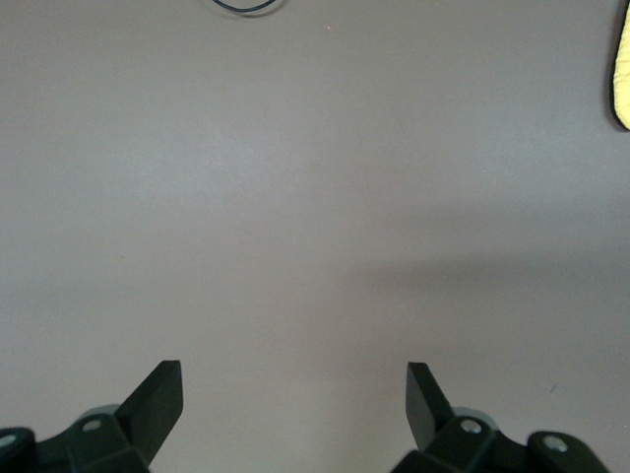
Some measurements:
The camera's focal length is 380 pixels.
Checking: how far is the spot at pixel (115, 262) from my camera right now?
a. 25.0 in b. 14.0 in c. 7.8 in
a.
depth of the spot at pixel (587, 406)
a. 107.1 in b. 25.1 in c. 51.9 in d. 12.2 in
b.
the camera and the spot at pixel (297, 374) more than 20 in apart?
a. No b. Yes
b.
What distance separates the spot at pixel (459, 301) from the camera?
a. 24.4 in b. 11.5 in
a.
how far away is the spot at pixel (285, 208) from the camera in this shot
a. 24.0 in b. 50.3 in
a.
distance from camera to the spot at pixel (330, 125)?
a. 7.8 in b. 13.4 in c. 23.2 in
c.
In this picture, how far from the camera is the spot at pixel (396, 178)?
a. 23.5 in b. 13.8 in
a.
